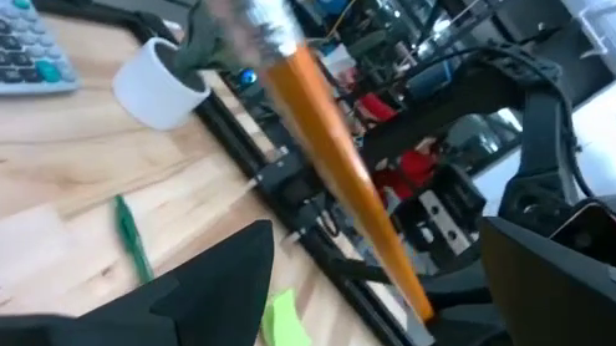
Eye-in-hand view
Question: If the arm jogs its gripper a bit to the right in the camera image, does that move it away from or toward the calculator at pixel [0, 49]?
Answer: away from

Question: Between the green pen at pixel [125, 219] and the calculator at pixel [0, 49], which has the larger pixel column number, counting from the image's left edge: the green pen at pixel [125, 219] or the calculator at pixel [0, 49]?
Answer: the green pen

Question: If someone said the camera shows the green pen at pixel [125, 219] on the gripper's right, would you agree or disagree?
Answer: disagree

